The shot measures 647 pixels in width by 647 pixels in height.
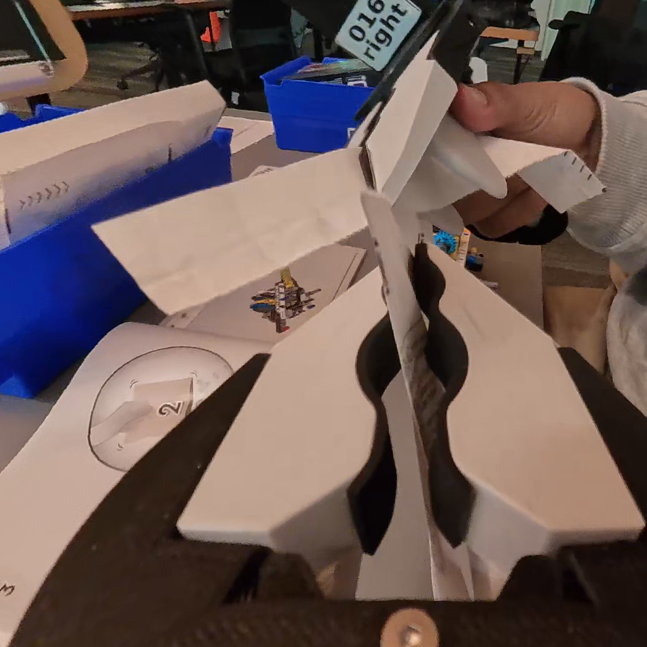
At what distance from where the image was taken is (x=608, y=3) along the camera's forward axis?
200.1 cm

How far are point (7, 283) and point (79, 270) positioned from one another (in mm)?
52

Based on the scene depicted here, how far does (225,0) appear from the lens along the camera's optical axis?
296.5cm

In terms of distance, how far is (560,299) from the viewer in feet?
1.432

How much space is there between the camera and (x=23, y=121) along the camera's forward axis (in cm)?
53.2

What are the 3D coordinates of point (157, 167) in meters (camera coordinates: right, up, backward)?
(-0.122, 0.126, -0.411)

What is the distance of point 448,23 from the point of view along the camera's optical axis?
0.176 metres

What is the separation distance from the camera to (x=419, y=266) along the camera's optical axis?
0.125 m

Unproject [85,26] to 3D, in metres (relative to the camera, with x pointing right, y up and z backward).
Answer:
(-0.983, 1.305, -2.319)

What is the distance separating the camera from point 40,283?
0.332 m

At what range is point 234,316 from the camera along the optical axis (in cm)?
41.3

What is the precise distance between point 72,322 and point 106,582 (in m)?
0.334

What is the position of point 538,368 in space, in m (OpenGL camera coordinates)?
(0.042, -0.008, -0.086)

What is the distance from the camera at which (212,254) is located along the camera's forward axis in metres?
0.122
